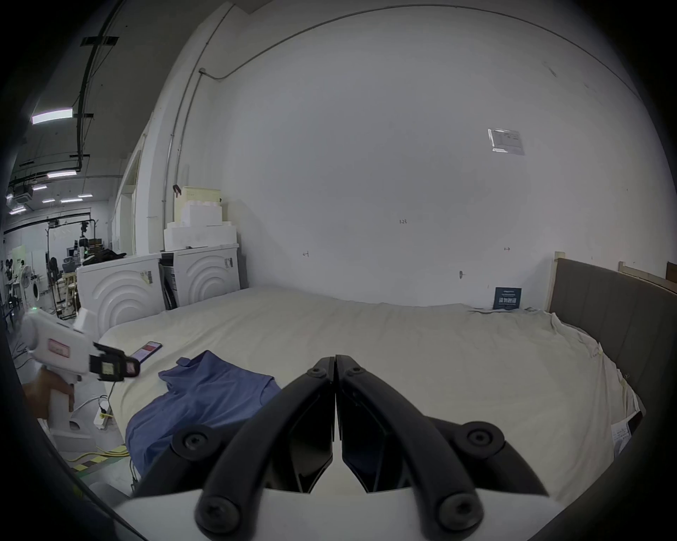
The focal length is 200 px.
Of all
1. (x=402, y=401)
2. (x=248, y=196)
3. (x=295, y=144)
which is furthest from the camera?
(x=248, y=196)

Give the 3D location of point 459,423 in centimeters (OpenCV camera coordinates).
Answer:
(25.3, 31.9, 28.8)

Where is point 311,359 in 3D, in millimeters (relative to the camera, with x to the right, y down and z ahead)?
(-82, 268, 571)

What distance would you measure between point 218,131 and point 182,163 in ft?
1.736

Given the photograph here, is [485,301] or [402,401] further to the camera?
[485,301]

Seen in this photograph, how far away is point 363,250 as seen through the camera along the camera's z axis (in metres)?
1.191

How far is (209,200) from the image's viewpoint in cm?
138.2

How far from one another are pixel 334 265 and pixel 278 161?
0.914m

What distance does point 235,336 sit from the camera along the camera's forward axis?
68.1cm

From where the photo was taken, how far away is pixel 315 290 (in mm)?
1368

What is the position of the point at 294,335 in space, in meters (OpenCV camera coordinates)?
(-0.165, 0.242, 0.719)

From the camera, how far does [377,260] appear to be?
45.79 inches

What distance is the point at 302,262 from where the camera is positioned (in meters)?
1.382

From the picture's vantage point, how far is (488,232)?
88.0 cm

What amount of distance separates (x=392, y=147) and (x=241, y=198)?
1301mm

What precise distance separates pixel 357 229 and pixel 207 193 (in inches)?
50.42

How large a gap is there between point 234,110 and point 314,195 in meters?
1.527

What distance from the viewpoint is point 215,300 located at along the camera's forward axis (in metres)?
1.060

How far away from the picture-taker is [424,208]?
1.008 m

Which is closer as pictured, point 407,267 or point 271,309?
point 271,309

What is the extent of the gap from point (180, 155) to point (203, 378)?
2297mm

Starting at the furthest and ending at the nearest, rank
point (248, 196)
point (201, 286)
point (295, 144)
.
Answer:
point (248, 196) > point (295, 144) > point (201, 286)
